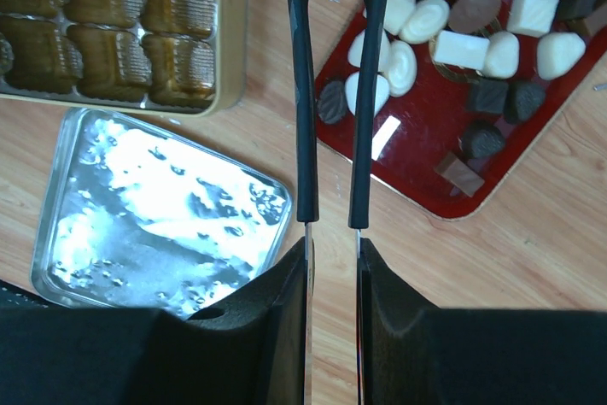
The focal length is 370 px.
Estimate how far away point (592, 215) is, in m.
0.33
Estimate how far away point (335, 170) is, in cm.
30.5
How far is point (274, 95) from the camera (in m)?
0.28
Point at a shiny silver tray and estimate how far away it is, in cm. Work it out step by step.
Location: (163, 219)
Opposite edges: (45, 198), (276, 252)
Span in the image = √((276 − 45)² + (252 − 198)²) = 237 px
True span ≈ 19.5 cm
Depth = focal length × true span / span in the image = 370 × 19.5 / 237 = 30.4 cm
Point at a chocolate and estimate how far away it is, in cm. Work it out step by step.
Location: (487, 95)
Opposite edges: (469, 93), (506, 98)
Span in the image = √((506 − 469)² + (98 − 93)²) = 37 px
True span ≈ 2.7 cm
Depth = focal length × true span / span in the image = 370 × 2.7 / 37 = 27.0 cm
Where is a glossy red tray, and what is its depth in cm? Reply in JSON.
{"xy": [422, 120], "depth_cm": 29.2}
